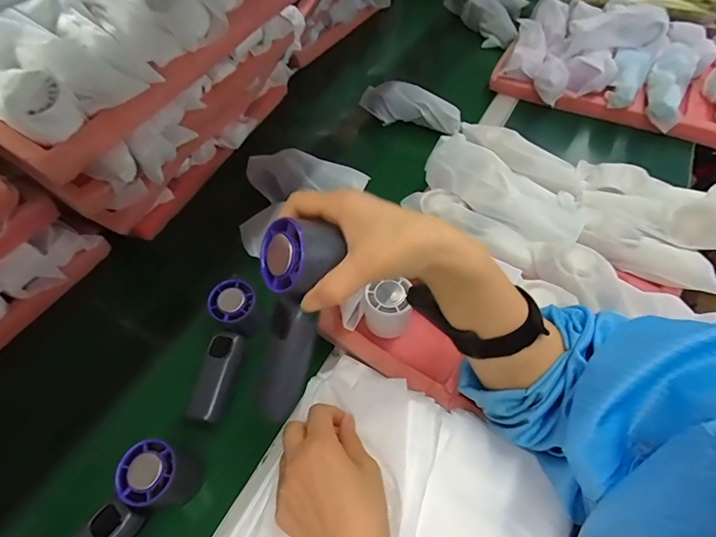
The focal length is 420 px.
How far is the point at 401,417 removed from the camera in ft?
1.272

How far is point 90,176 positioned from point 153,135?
0.287 feet

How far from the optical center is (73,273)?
0.536m

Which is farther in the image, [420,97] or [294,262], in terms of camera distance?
[420,97]

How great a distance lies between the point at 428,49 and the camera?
1128mm

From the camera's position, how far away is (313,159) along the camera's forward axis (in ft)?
2.032

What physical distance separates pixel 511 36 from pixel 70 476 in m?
1.132

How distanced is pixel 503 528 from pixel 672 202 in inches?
16.65

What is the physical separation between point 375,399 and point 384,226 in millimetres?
188

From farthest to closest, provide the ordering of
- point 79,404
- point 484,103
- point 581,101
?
point 484,103
point 581,101
point 79,404

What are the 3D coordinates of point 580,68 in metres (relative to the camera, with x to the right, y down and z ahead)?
(0.380, -0.342, 0.720)

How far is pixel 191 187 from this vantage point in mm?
639

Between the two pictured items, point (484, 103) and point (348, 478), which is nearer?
point (348, 478)

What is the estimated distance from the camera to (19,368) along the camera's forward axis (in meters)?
0.615

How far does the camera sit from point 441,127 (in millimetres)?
713

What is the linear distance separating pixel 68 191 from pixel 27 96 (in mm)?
110

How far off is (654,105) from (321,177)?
0.567m

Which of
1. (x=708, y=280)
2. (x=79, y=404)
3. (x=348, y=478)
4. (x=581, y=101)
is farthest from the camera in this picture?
(x=581, y=101)

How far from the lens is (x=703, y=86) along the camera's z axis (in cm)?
77.8

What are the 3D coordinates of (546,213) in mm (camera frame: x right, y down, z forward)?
(225, -65, 501)

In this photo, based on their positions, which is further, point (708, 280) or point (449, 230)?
point (708, 280)

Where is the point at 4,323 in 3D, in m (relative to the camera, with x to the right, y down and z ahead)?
(-0.414, 0.065, 0.493)

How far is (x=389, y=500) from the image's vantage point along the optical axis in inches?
13.60
